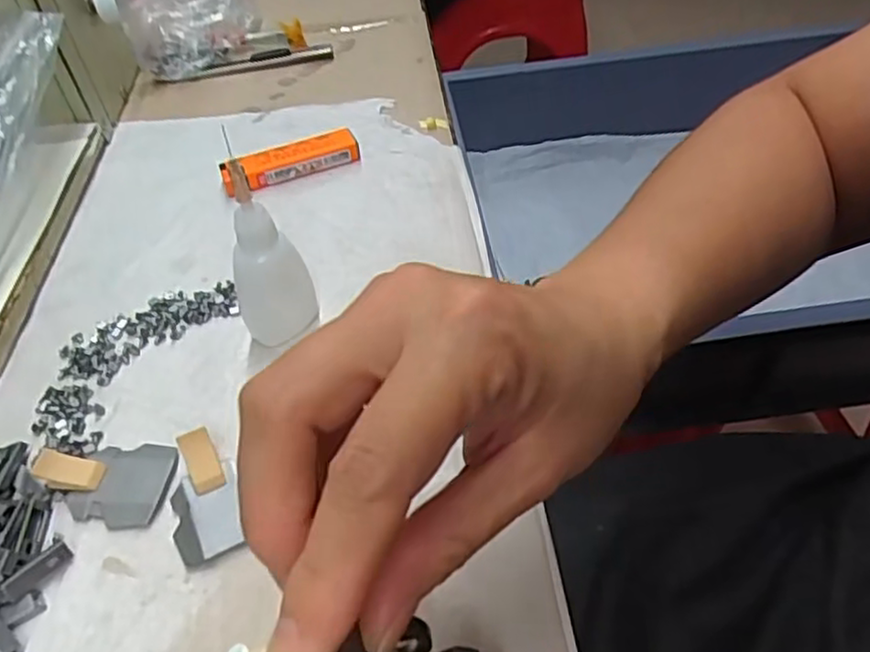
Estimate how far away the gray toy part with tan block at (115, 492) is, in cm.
26.2
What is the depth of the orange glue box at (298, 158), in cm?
40.2
